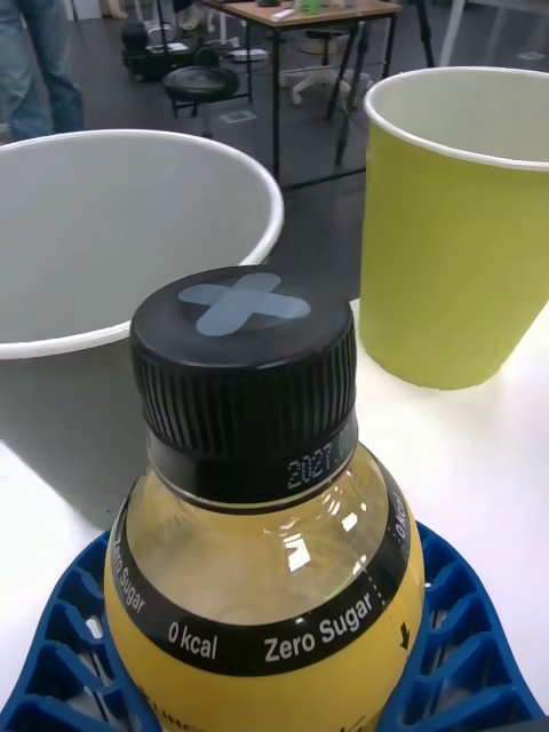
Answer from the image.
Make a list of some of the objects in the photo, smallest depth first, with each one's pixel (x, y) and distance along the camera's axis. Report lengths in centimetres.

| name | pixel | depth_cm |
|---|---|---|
| gray paper cup | [94, 223] | 32.5 |
| green paper cup | [455, 269] | 33.0 |
| wooden desk | [357, 17] | 171.2 |
| black stool | [198, 86] | 176.9 |
| white office chair | [326, 44] | 303.2 |
| white office chair | [223, 40] | 366.9 |

